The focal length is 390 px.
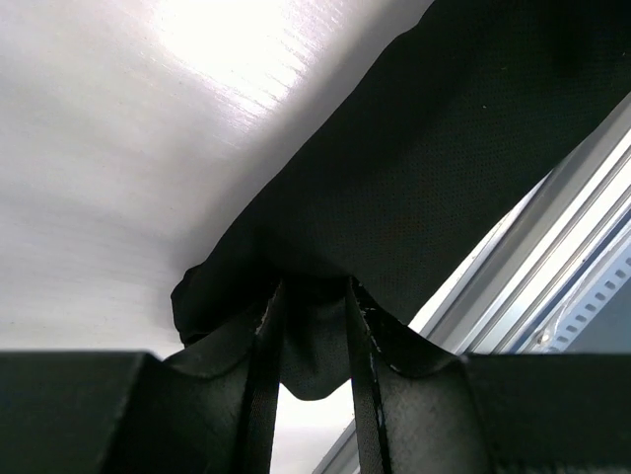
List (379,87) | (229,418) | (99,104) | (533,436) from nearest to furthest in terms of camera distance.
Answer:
(533,436) → (229,418) → (99,104) → (379,87)

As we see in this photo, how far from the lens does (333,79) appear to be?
0.432 ft

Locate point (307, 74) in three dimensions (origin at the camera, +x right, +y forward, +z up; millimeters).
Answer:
(-5, 128, 54)

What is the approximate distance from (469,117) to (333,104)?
4.7 centimetres

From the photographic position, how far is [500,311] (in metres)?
0.255

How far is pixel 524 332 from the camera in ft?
0.906

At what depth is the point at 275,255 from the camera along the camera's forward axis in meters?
0.135

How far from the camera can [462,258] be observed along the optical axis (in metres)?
0.166

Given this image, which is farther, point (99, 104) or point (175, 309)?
point (175, 309)

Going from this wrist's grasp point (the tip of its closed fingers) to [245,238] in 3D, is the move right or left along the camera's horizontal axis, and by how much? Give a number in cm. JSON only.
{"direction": "left", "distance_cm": 2.5}

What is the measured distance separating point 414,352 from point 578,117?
4.86 inches

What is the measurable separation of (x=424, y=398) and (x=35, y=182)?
0.124 metres

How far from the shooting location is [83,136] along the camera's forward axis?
111 millimetres

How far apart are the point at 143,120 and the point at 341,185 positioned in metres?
0.066

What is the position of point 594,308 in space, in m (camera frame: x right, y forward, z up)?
(0.216, 0.298, -0.058)

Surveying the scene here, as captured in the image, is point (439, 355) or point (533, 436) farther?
point (439, 355)

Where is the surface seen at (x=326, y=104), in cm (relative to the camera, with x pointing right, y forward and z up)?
(0.1, 13.5, 4.7)

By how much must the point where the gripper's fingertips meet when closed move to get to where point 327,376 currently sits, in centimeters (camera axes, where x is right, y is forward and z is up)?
(0.4, 1.3, -4.3)

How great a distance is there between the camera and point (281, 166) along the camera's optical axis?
140mm

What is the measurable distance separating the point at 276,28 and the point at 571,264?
0.813 feet

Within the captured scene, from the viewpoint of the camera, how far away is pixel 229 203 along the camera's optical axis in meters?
0.139

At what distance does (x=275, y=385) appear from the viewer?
0.353 ft

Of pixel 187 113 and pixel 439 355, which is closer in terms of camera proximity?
pixel 439 355

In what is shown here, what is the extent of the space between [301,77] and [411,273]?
0.084 m

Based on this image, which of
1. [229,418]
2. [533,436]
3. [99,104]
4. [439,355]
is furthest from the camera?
[99,104]

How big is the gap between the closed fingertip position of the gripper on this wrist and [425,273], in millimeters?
45

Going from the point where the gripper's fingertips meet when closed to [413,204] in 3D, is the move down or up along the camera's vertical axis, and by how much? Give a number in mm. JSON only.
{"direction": "up", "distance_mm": 29}
